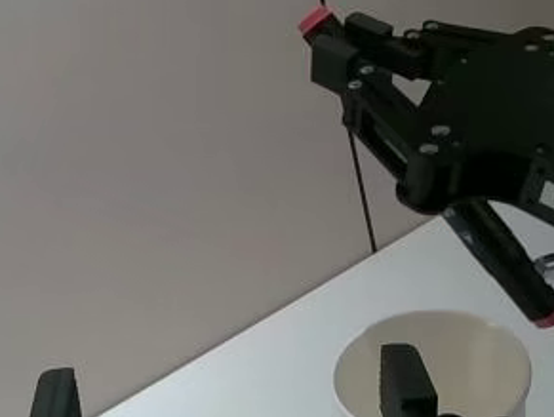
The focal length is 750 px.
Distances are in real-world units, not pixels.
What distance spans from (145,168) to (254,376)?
0.542ft

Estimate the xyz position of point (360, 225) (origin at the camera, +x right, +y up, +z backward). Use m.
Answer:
(0.067, -0.013, -0.631)

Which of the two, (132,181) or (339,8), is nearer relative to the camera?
(132,181)

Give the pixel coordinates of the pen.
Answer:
(499, 250)

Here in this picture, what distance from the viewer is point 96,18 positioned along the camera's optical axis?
455mm

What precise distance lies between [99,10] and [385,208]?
0.300m

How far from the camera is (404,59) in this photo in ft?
0.850

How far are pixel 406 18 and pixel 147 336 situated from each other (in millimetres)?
315

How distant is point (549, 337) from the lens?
1.701 feet

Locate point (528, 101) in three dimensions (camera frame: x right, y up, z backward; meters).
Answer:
(0.074, 0.032, -0.230)

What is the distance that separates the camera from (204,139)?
52.5 centimetres

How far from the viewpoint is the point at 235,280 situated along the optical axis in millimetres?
574

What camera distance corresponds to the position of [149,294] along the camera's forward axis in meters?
0.535

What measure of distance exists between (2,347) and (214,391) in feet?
0.485

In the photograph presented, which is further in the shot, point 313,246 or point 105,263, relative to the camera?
point 313,246

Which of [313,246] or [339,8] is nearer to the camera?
[339,8]

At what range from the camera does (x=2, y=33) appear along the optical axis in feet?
1.395

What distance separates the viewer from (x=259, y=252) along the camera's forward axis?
0.580 meters
